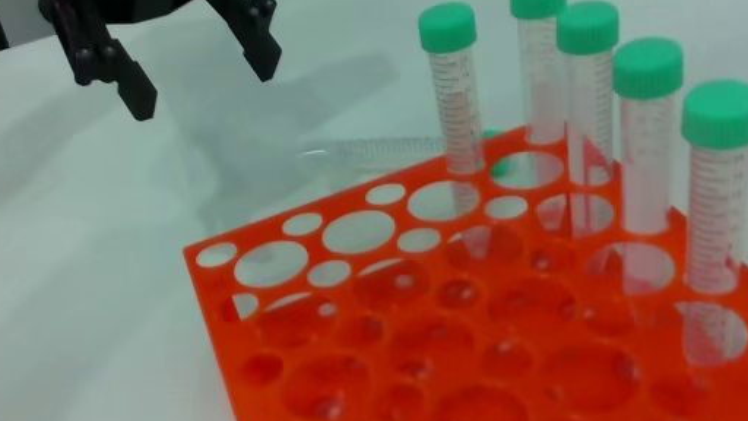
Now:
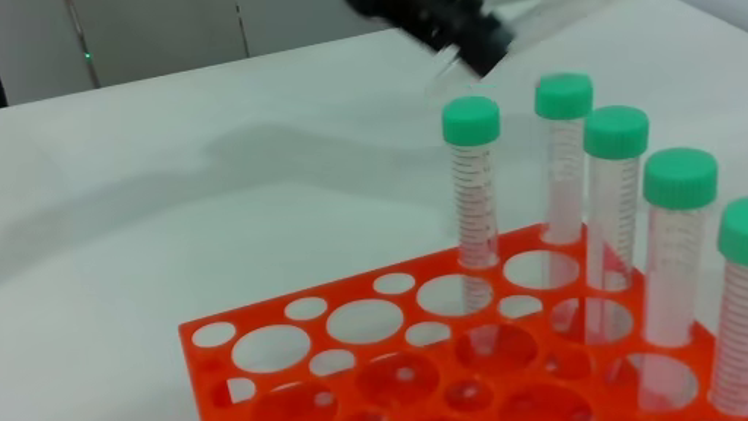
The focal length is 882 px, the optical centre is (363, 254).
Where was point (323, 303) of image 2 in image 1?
[318, 217]
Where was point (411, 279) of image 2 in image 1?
[401, 189]
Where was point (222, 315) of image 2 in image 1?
[223, 235]
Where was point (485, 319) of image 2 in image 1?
[473, 221]
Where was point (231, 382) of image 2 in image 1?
[236, 297]
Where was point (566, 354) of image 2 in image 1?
[553, 249]
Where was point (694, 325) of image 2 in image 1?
[671, 210]
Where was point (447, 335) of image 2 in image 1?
[438, 240]
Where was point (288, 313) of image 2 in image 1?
[286, 230]
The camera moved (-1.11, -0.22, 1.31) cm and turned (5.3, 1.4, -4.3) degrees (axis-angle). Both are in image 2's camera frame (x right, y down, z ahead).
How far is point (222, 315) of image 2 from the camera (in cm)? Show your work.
Match in image 1: (223, 235)
Lens distortion: small
Without the rotation = (223, 235) rotated by (-5.3, -1.4, 4.3) degrees = (199, 305)
Parallax in x = 199 - 222 = -23 px
Pixels from centre = 199 - 363 = -164 px
Depth = (focal length · move right - pixels from centre · move ahead) / parallax = (882 · (-1.11) - (-164) · 1.31) / (-23) = (-979.02 - (-214.84)) / (-23) = -764.18 / (-23) = 33.2 cm
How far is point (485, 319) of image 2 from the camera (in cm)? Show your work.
Match in image 1: (473, 221)
Lens distortion: small
Without the rotation = (473, 221) rotated by (-5.3, -1.4, 4.3) degrees = (450, 310)
Parallax in x = 450 - 485 = -35 px
Pixels from centre = 450 - 363 = 87 px
Depth = (focal length · move right - pixels from centre · move ahead) / parallax = (882 · (-1.11) - 87 · 1.31) / (-35) = (-979.02 - 113.97) / (-35) = -1092.99 / (-35) = 31.2 cm
